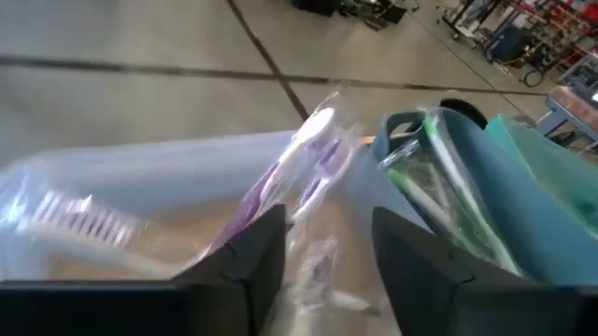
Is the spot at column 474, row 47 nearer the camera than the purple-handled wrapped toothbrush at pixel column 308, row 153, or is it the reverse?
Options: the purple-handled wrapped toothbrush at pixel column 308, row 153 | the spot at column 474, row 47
the purple-handled wrapped toothbrush at pixel column 308, row 153

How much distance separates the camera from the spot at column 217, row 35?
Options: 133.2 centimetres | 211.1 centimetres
211.1 centimetres

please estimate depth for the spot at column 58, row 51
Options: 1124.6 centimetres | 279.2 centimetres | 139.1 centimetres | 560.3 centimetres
139.1 centimetres

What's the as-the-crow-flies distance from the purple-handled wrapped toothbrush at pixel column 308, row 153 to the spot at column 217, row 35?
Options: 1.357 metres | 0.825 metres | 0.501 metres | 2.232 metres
2.232 metres

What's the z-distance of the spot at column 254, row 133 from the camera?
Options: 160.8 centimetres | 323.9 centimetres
160.8 centimetres

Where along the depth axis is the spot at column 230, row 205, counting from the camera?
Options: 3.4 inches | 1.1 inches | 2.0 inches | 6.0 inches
6.0 inches

